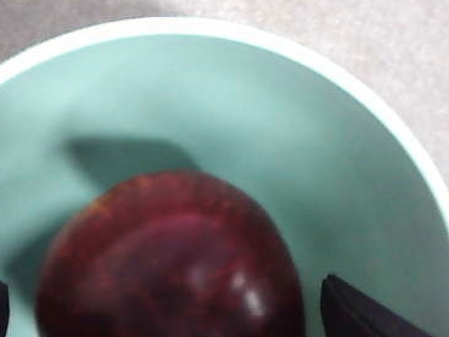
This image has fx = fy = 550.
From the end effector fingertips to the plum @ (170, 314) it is 18 mm.
